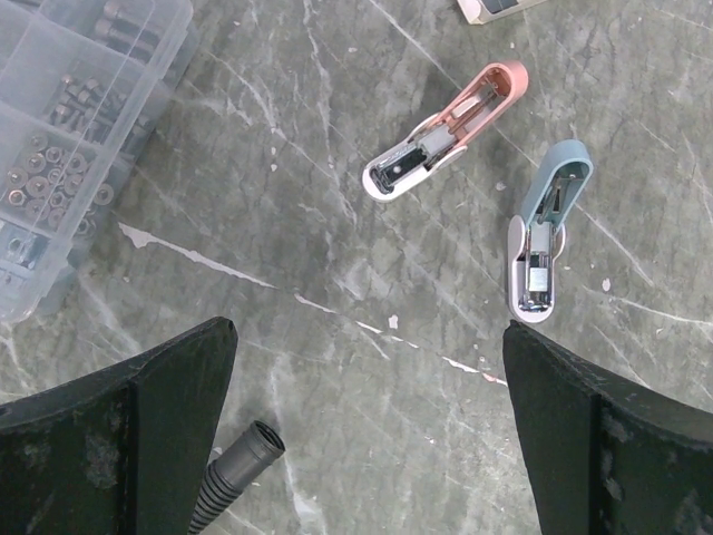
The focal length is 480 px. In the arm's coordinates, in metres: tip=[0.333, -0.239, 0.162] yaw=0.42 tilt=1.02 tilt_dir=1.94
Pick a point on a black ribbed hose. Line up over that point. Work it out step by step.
Black ribbed hose: at (257, 448)
Going straight down, the gripper lands at: (359, 330)
Error right in the picture ≈ -0.055 m
Error up in the picture ≈ -0.065 m
Picture right, in the arm's axes = (cos(yaw), sin(yaw)) = (cos(0.42), sin(0.42)) = (0.913, 0.408)
Picture up, in the arm's axes = (-sin(yaw), cos(yaw)) = (-0.408, 0.913)
Move = error right × picture right + error up × picture up = -0.055 × (0.913, 0.408) + (-0.065) × (-0.408, 0.913) = (-0.024, -0.082) m
Goal = tip + move = (0.333, -0.239) + (-0.024, -0.082) = (0.309, -0.321) m
Distance to move = √((-0.024)² + (-0.082)²) = 0.085 m
Lined up before the move (within 0.02 m)? 0.085 ≥ 0.02, so no
